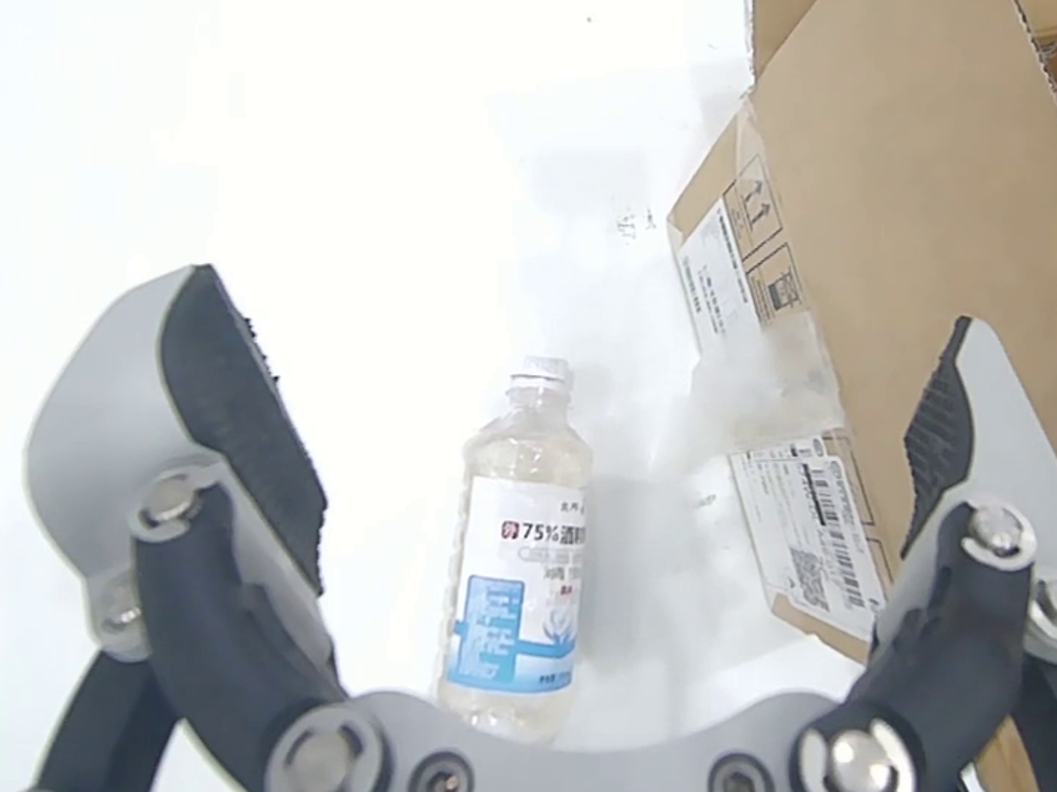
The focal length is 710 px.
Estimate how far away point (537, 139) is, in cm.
43.2
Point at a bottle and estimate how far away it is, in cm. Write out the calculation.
Location: (509, 639)
Endpoints: (456, 540), (581, 554)
Size in the image = sqrt((581 - 456)^2 + (554 - 540)^2) = 126 px
Actual size ≈ 5.8 cm
Distance = focal length * actual size / size in the image = 710 * 5.8 / 126 = 32.7 cm
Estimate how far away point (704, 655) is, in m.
0.377
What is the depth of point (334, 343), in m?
0.386
